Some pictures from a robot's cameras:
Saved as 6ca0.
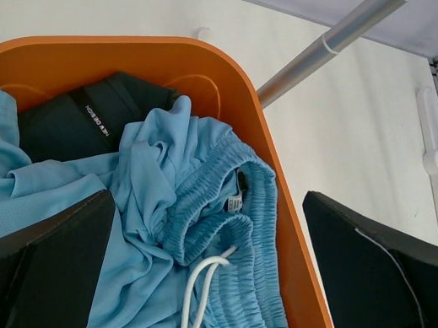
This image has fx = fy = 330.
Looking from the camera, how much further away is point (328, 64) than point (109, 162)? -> 0.352 meters.
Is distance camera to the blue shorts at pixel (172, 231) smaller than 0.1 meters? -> No.
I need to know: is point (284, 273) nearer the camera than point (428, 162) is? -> Yes.
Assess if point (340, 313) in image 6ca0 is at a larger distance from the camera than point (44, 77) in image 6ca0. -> No.
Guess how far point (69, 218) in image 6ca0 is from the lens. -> 0.106 meters.
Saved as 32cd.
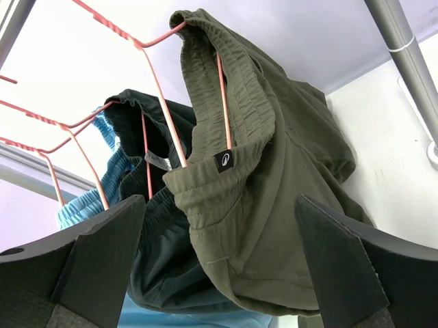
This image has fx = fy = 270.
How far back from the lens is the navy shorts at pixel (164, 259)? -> 0.282 meters.
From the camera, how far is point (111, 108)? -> 0.425 meters.
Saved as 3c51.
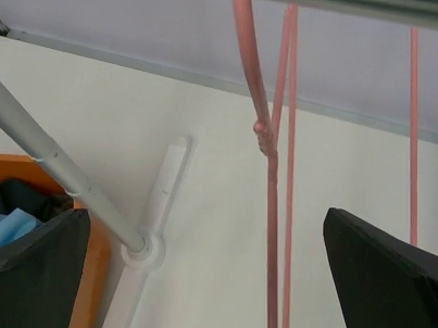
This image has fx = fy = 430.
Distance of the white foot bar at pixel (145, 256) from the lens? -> 0.572 meters.
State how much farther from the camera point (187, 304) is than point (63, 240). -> 0.439 meters.
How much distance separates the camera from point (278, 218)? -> 0.601 meters.
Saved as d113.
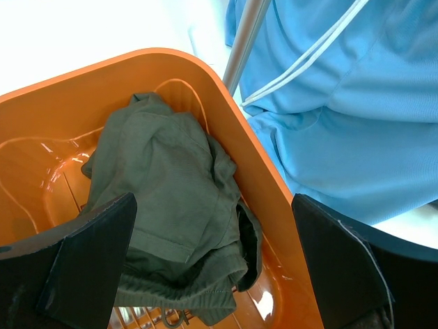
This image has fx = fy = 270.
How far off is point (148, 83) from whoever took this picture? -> 0.336 meters.
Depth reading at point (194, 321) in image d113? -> 0.343 meters.
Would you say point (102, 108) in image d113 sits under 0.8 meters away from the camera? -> Yes.
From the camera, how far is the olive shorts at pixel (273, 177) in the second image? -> 0.257 meters.
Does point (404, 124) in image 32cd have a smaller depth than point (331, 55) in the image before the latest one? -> Yes.
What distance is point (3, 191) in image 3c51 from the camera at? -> 0.525 meters.
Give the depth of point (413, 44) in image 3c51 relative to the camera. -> 0.496 meters.
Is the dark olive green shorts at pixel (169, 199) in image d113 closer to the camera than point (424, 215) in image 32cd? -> Yes.
